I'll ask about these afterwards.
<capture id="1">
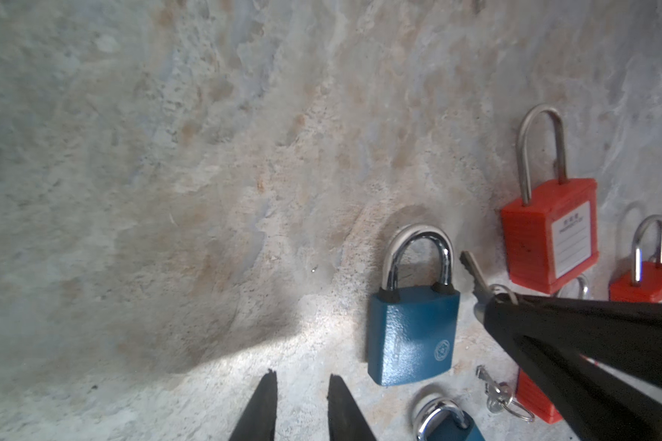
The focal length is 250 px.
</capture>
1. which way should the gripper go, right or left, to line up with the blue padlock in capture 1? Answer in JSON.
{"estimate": "right"}
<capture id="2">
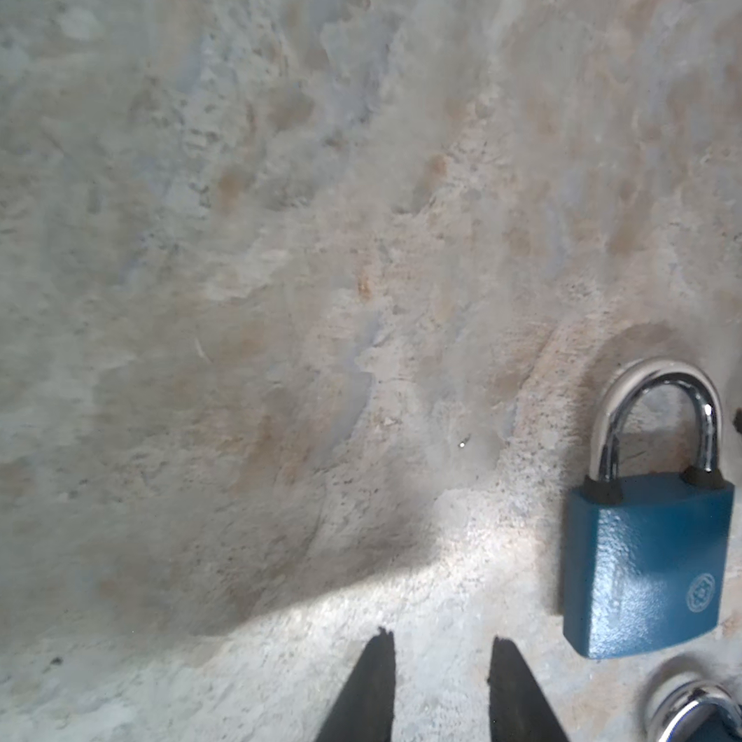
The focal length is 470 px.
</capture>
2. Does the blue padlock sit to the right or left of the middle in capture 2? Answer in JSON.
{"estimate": "right"}
